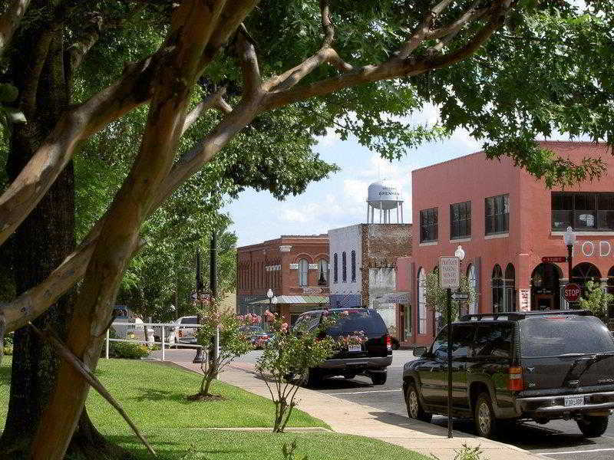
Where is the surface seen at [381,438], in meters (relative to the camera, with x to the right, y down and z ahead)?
(1.01, 2.85, 14.27)

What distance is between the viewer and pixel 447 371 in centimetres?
1666

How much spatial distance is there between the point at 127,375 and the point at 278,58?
1353cm

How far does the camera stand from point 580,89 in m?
11.9

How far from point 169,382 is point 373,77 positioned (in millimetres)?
15544

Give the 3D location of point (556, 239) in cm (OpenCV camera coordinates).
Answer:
(1150, 44, 4803)

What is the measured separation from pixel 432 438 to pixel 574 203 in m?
35.3

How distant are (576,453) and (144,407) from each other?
695 cm

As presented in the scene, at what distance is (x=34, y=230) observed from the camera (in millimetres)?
10109

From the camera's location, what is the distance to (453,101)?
38.0ft

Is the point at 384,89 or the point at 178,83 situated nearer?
the point at 178,83

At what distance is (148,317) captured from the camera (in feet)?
211

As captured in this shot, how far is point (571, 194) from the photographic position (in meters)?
47.8

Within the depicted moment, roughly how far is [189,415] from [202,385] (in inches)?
95.5

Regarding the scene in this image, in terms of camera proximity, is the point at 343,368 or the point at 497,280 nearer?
the point at 343,368

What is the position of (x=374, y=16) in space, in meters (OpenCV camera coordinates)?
(0.69, -2.18, 10.62)

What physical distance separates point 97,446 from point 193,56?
666cm

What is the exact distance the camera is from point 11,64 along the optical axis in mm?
10188

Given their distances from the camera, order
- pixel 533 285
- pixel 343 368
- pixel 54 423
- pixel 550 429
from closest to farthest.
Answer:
pixel 54 423, pixel 550 429, pixel 343 368, pixel 533 285

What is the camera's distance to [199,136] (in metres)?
25.9

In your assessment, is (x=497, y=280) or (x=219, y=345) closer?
(x=219, y=345)

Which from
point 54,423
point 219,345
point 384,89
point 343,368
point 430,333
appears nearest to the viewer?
point 54,423

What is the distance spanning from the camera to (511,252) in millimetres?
48156
